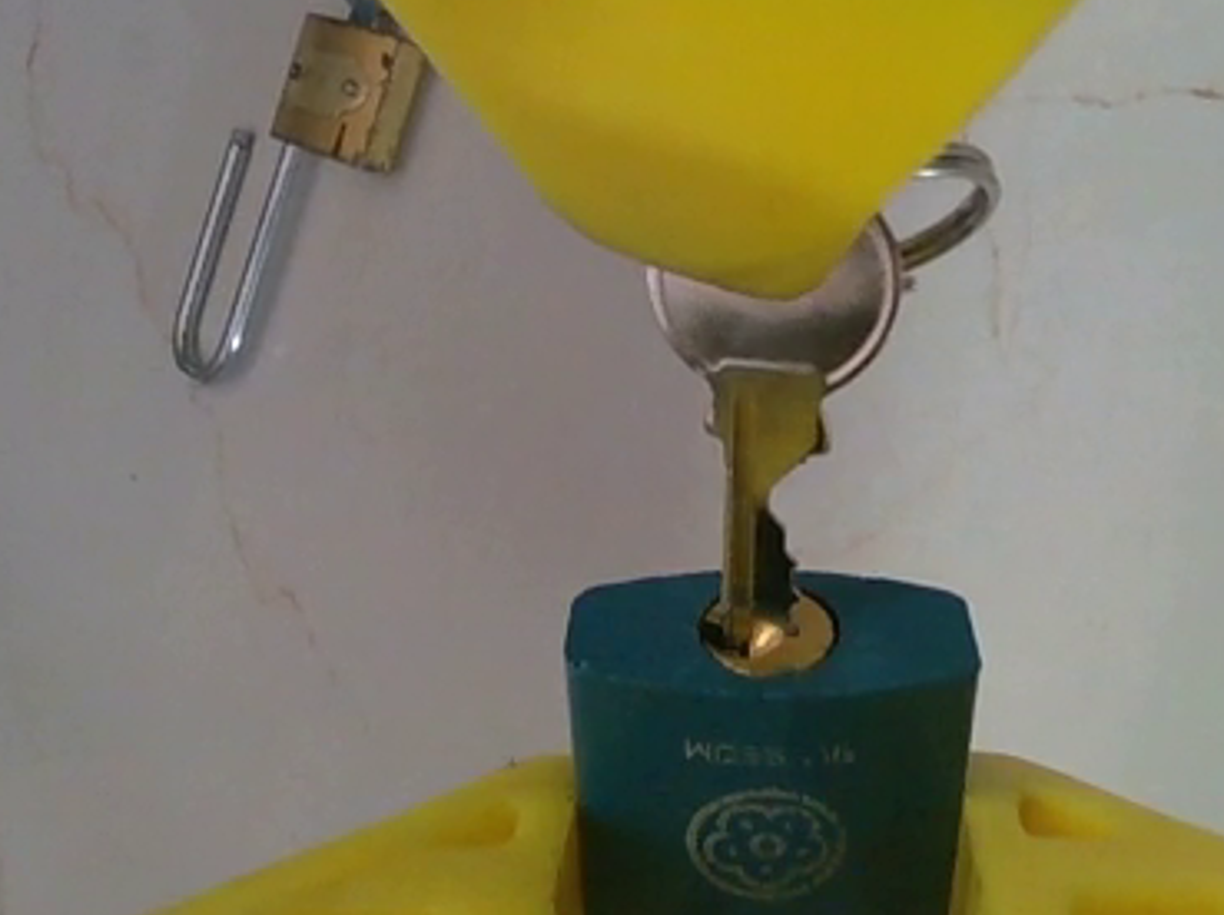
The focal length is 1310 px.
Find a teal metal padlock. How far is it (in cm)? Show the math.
Location: (764, 817)
Edges: (575, 769), (963, 769)
Size in the image = 963 − 575 = 388 px
Real size ≈ 2.3 cm
Distance from the camera = focal length × real size / size in the image = 1310 × 2.3 / 388 = 7.8 cm
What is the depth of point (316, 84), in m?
0.25
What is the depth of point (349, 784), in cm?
24.1
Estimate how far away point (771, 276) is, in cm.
6.7
